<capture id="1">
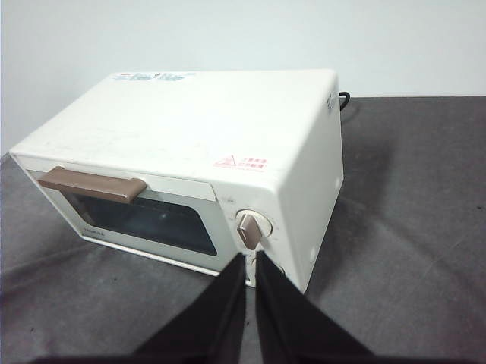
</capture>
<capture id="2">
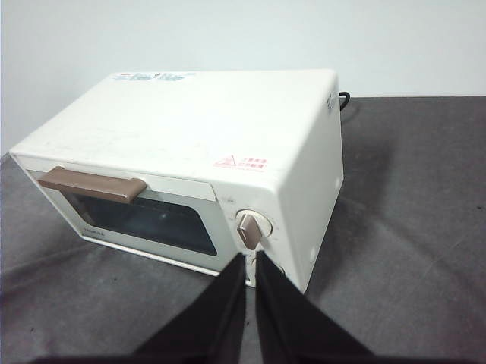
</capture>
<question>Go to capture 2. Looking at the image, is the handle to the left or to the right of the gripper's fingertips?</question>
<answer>left</answer>
